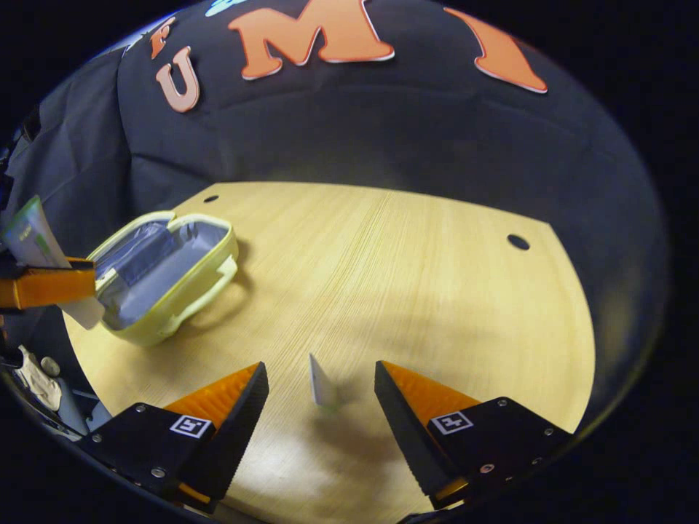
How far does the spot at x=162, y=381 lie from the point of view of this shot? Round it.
Roughly 8 in.
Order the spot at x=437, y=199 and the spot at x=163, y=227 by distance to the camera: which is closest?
Looks like the spot at x=163, y=227.
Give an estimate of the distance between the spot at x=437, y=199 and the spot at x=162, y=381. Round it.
That's roughly 27 in.
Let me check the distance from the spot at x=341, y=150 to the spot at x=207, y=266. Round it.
The distance is about 17 in.
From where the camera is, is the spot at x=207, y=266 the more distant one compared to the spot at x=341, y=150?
no
